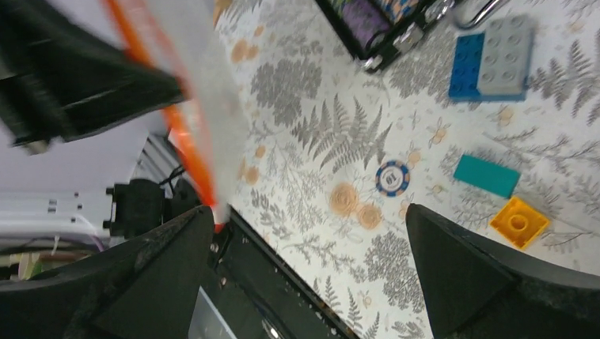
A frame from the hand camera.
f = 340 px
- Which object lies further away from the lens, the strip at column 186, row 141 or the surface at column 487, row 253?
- the strip at column 186, row 141
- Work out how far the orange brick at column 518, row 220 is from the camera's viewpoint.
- 10.6 in
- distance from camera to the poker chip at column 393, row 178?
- 14.5 in
